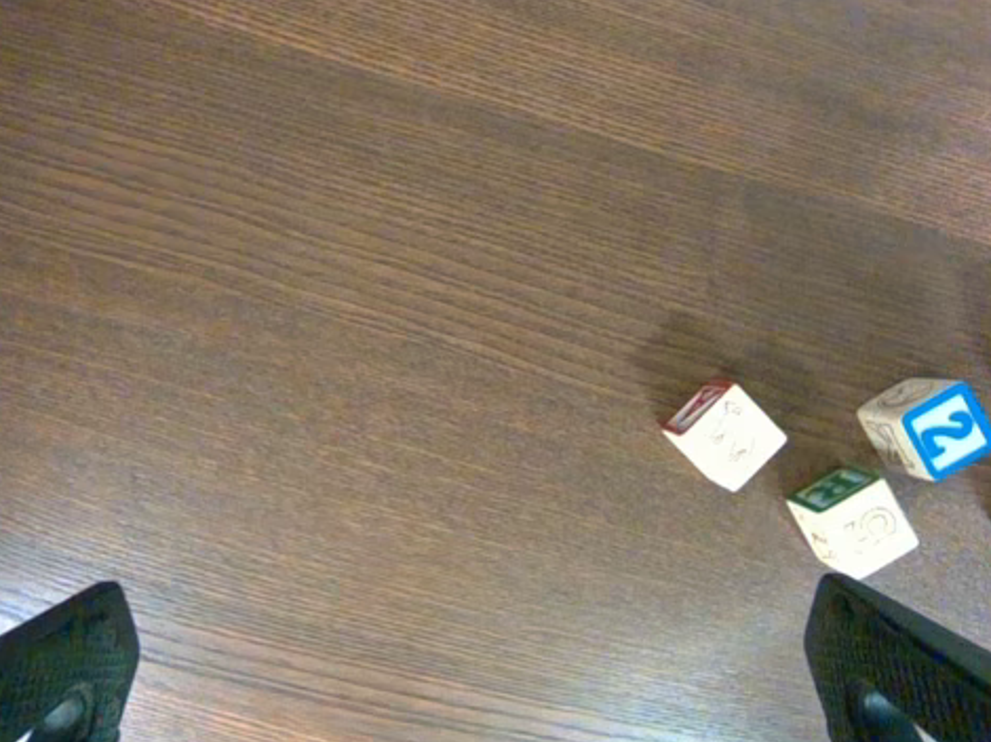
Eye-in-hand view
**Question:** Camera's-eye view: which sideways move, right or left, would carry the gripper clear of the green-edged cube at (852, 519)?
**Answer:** left

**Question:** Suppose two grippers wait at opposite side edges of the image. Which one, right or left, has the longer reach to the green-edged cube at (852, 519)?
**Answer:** left

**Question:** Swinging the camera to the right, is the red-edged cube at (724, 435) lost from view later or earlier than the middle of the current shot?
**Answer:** later

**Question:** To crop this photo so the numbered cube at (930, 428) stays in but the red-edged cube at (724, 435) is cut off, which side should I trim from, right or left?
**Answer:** left

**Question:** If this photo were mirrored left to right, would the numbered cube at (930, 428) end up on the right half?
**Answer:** no

